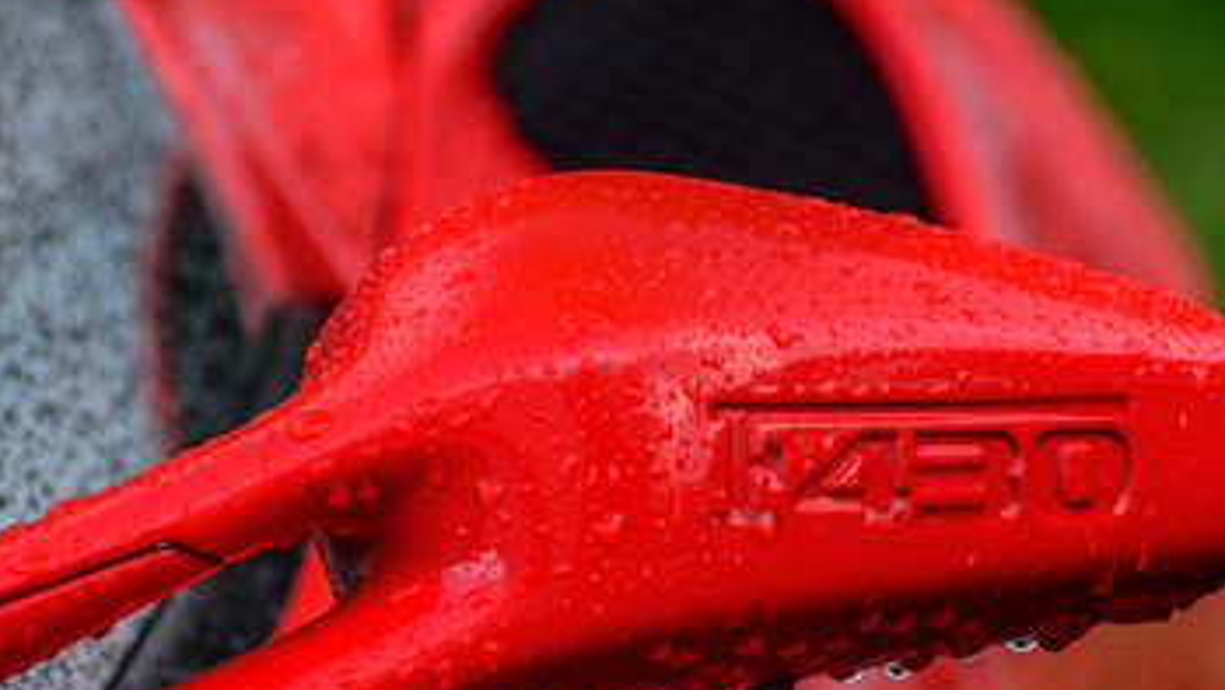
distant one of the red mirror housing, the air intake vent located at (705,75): The air intake vent.
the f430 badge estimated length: 3.3 in.
